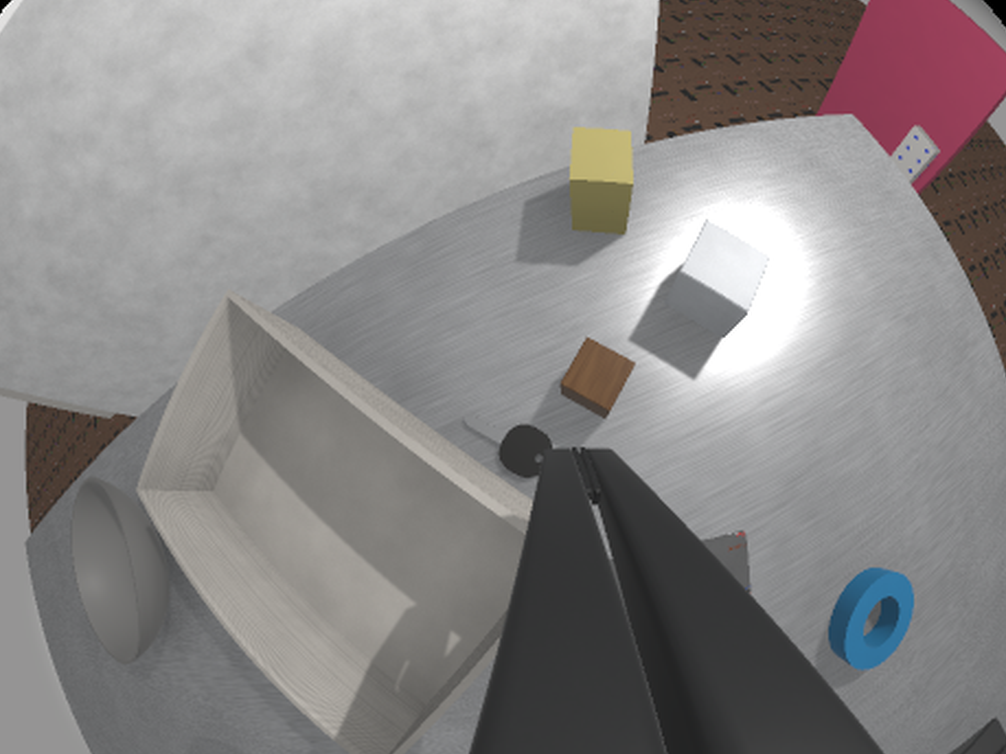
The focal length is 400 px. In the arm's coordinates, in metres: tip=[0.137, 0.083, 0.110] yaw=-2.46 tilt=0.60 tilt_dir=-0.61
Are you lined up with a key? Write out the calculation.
Key: at (516, 446)
Where the gripper would land if lowered vertically: (576, 463)
Gap right in the picture ~ -0.031 m
Gap up in the picture ~ 0.008 m
Picture right, in the arm's axes = (cos(yaw), sin(yaw)) = (cos(-2.46), sin(-2.46)) = (-0.777, -0.630)
Picture up, in the arm's axes = (-sin(yaw), cos(yaw)) = (0.630, -0.777)
Move = gap right * picture right + gap up * picture up = -0.031 * (-0.777, -0.630) + 0.008 * (0.630, -0.777) = (0.029, 0.013) m
Goal = tip + move = (0.137, 0.083) + (0.029, 0.013) = (0.166, 0.096) m
Distance to move = sqrt(0.029**2 + 0.013**2) = 0.032 m
Lined up (within 0.02 m)? 0.032 >= 0.02, so no
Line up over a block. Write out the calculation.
Block: at (601, 180)
Where the gripper would land if lowered vertically: (576, 463)
Gap right in the picture ~ 0.020 m
Gap up in the picture ~ 0.134 m
Picture right, in the arm's axes = (cos(yaw), sin(yaw)) = (cos(-2.46), sin(-2.46)) = (-0.777, -0.630)
Picture up, in the arm's axes = (-sin(yaw), cos(yaw)) = (0.630, -0.777)
Move = gap right * picture right + gap up * picture up = 0.020 * (-0.777, -0.630) + 0.134 * (0.630, -0.777) = (0.069, -0.117) m
Goal = tip + move = (0.137, 0.083) + (0.069, -0.117) = (0.206, -0.034) m
Distance to move = sqrt(0.069**2 + (-0.117)**2) = 0.136 m
Already lined up (within 0.02 m)? 0.136 >= 0.02, so no
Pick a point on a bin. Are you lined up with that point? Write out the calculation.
Bin: at (332, 531)
Where the gripper would land if lowered vertically: (576, 463)
Gap right in the picture ~ -0.140 m
Gap up in the picture ~ -0.044 m
Picture right, in the arm's axes = (cos(yaw), sin(yaw)) = (cos(-2.46), sin(-2.46)) = (-0.777, -0.630)
Picture up, in the arm's axes = (-sin(yaw), cos(yaw)) = (0.630, -0.777)
Move = gap right * picture right + gap up * picture up = -0.140 * (-0.777, -0.630) + (-0.044) * (0.630, -0.777) = (0.081, 0.122) m
Goal = tip + move = (0.137, 0.083) + (0.081, 0.122) = (0.218, 0.205) m
Distance to move = sqrt(0.081**2 + 0.122**2) = 0.146 m
Lined up (within 0.02 m)? 0.146 >= 0.02, so no
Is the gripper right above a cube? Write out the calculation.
Cube: at (597, 378)
Where the gripper would land if lowered vertically: (576, 463)
Gap right in the picture ~ 0.010 m
Gap up in the picture ~ 0.037 m
Picture right, in the arm's axes = (cos(yaw), sin(yaw)) = (cos(-2.46), sin(-2.46)) = (-0.777, -0.630)
Picture up, in the arm's axes = (-sin(yaw), cos(yaw)) = (0.630, -0.777)
Move = gap right * picture right + gap up * picture up = 0.010 * (-0.777, -0.630) + 0.037 * (0.630, -0.777) = (0.016, -0.035) m
Goal = tip + move = (0.137, 0.083) + (0.016, -0.035) = (0.153, 0.048) m
Distance to move = sqrt(0.016**2 + (-0.035)**2) = 0.038 m
Lined up (within 0.02 m)? 0.038 >= 0.02, so no
